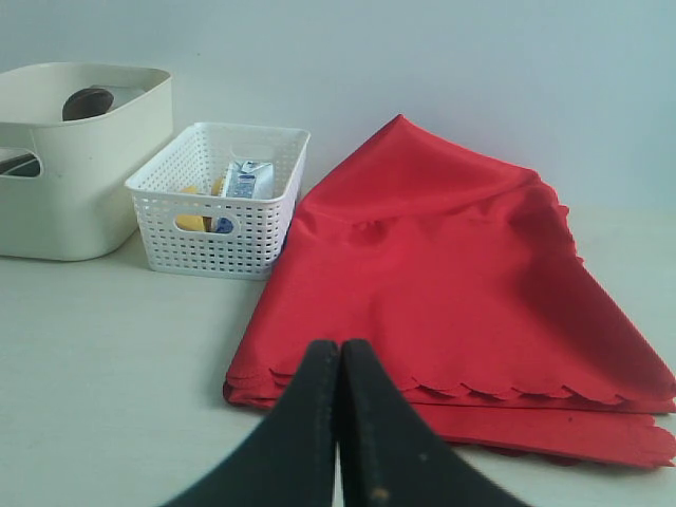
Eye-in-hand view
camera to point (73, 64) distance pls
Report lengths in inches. ~25.2 inches
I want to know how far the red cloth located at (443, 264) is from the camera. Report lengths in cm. ~51.2 centimeters
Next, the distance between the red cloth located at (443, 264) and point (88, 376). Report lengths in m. ~0.322 meters
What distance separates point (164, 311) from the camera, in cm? ~45.0 centimeters
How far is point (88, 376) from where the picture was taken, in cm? ~37.7 centimeters
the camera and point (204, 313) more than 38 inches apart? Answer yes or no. no
